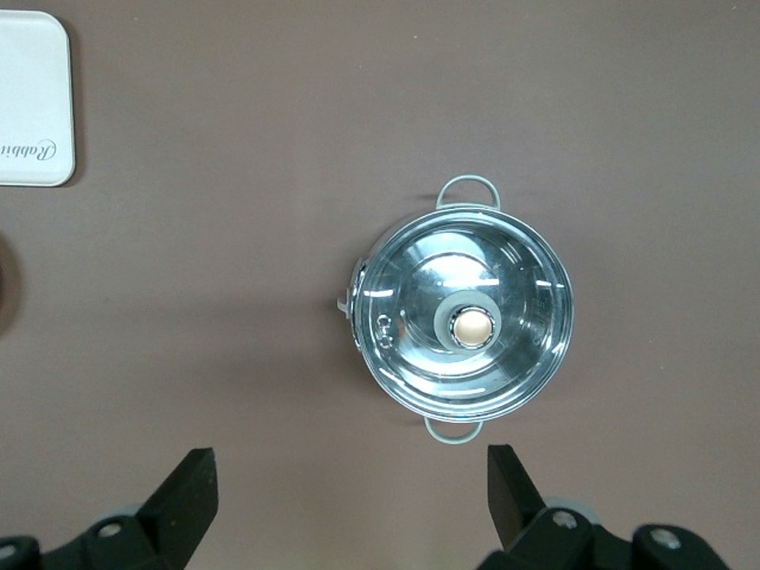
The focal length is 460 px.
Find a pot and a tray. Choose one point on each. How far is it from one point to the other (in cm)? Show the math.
Pot: pixel (469, 311), depth ≈ 46.1 cm
Tray: pixel (30, 100), depth ≈ 60.4 cm
Difference in the image plane ≈ 61.8 cm
Depth difference = 60.4 − 46.1 = 14.3 cm
Distance = √(difference in the image plane² + depth difference²) = √(61.8² + 14.3²) = 63.4 cm
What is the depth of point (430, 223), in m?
0.515
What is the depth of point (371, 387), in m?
0.655
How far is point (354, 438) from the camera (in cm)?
66.4
